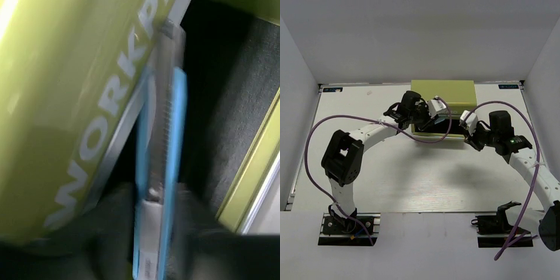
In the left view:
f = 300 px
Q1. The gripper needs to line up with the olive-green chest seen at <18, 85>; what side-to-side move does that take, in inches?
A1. 1.2 to the left

